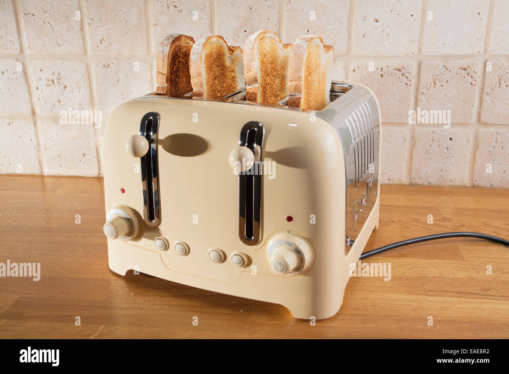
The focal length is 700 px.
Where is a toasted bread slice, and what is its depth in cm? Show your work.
Location: (266, 67)
Edge pixels: (265, 30), (266, 104)
Span in pixels = sqrt((266 - 265)^2 + (104 - 30)^2) = 74 px
Physical span ≈ 9.2 cm
Distance from the camera = focal length * physical span / span in pixels = 700 * 9.2 / 74 = 87.0 cm
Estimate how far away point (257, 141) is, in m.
0.754
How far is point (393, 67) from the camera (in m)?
1.126
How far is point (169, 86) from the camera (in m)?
0.880
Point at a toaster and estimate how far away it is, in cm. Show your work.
Location: (244, 194)
Edge pixels: (105, 187), (378, 200)
Span in pixels = sqrt((378 - 105)^2 + (200 - 187)^2) = 273 px
Physical span ≈ 31.3 cm
Distance from the camera = focal length * physical span / span in pixels = 700 * 31.3 / 273 = 80.3 cm
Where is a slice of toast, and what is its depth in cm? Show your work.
Location: (310, 73)
Edge pixels: (308, 108), (312, 35)
Span in pixels = sqrt((312 - 308)^2 + (108 - 35)^2) = 73 px
Physical span ≈ 9.1 cm
Distance from the camera = focal length * physical span / span in pixels = 700 * 9.1 / 73 = 87.3 cm
